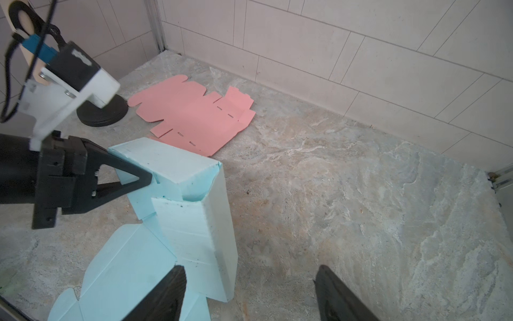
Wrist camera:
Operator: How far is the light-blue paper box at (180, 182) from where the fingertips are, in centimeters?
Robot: approx. 7 cm
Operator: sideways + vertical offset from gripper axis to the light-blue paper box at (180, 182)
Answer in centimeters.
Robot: 4 cm left; 3 cm up
